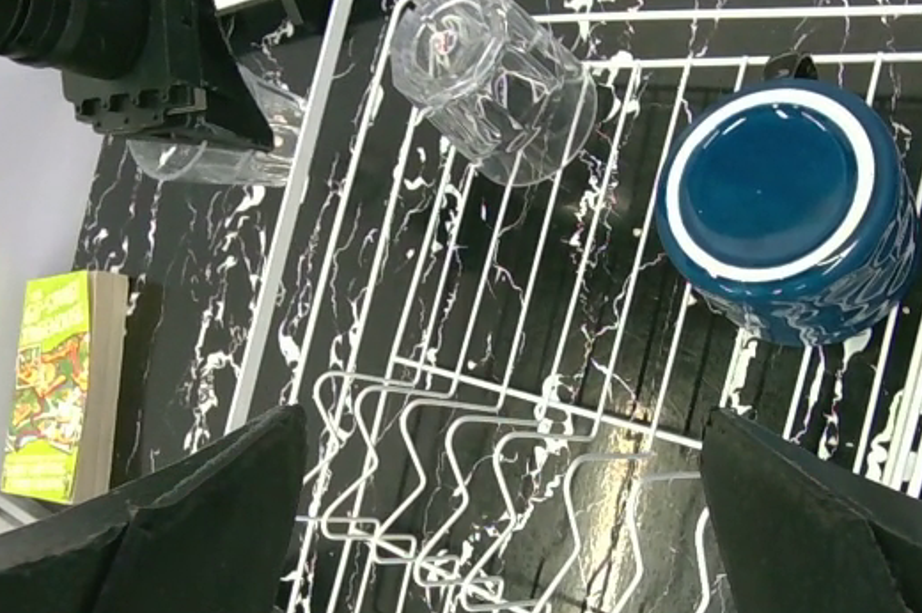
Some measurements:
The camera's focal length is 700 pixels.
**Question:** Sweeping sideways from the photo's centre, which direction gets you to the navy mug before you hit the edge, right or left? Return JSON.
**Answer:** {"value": "right"}

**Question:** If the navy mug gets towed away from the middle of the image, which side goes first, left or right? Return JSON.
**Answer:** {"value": "right"}

